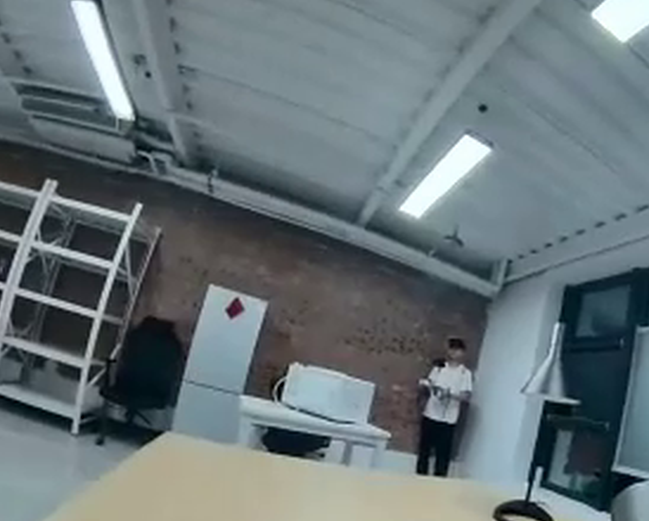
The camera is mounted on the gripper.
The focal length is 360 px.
The point at x=572, y=297 is at a depth of 3.15 meters.
Going straight from the point at x=155, y=391 to the point at x=572, y=297 covers 4.22 meters.
Between the point at x=342, y=207 and the point at x=406, y=159, the more distant from the lens is the point at x=342, y=207.
